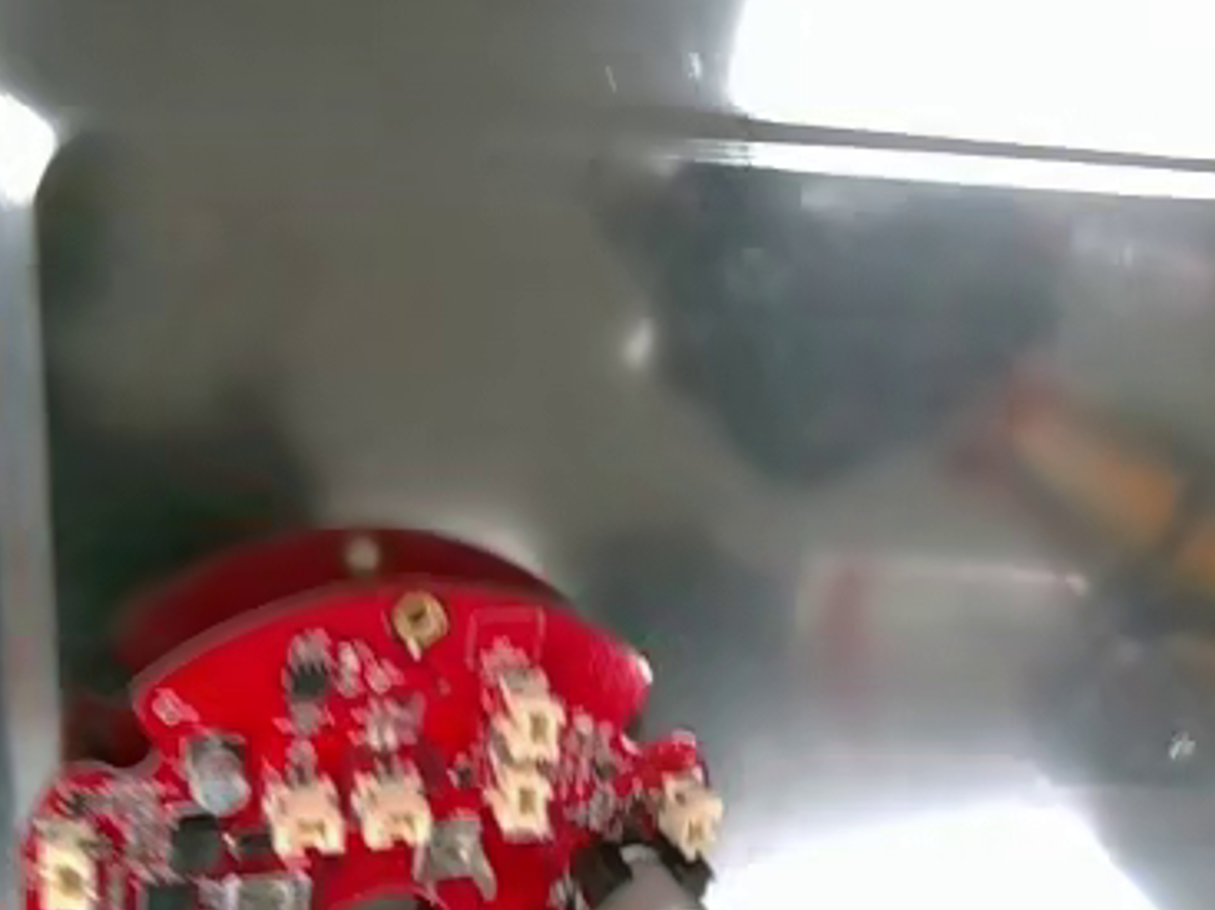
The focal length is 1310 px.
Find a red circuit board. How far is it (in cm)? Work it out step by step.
Position in the image: (412, 689)
Edges: (24, 862), (576, 848)
Span in pixels = sqrt((576 - 24)**2 + (862 - 848)**2) = 552 px
Actual span ~ 7.1 cm
Depth = focal length * actual span / span in pixels = 1310 * 7.1 / 552 = 16.8 cm
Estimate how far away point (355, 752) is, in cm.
16.0
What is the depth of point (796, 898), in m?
0.209
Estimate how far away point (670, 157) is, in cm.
16.6
